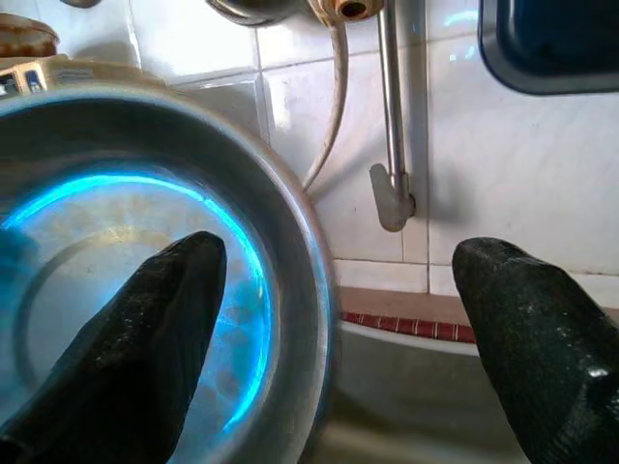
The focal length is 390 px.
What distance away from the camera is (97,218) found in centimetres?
14.2

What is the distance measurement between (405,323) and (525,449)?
346mm

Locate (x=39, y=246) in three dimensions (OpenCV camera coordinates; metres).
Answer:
(-0.100, 0.008, 0.143)

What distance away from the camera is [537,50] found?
328 mm

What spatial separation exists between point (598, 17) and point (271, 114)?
0.33 metres

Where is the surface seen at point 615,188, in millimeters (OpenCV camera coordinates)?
(285, -34, 362)

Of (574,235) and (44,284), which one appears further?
(574,235)

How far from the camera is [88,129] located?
0.13 m

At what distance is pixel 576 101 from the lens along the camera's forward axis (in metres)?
0.36

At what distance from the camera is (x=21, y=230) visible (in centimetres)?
14.2

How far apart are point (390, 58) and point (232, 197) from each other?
0.31 metres

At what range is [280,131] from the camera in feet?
1.59

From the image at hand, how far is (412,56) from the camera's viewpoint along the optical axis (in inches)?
15.78

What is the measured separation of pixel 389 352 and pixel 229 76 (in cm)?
38.3

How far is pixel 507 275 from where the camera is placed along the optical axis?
0.250ft

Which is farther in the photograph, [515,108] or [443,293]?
[443,293]

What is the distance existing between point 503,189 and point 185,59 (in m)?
0.43

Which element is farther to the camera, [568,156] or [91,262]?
[568,156]

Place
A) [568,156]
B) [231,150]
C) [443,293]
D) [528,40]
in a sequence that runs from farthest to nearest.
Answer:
[443,293]
[568,156]
[528,40]
[231,150]

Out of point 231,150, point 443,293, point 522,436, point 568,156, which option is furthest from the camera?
point 443,293

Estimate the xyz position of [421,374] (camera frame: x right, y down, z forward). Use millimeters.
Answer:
(111, 150, 388)

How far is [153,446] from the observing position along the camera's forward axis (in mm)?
63

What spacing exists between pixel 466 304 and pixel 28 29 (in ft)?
2.22
